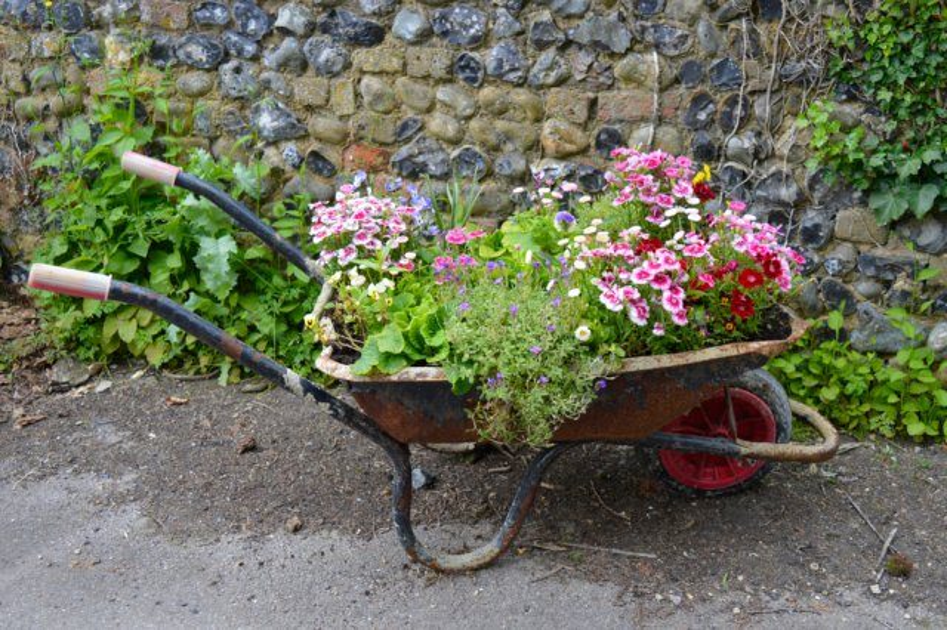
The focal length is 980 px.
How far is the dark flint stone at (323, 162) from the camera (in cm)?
415.2
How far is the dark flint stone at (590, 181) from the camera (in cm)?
387.7
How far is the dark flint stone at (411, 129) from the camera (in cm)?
402.3
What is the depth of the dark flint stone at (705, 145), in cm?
371.3
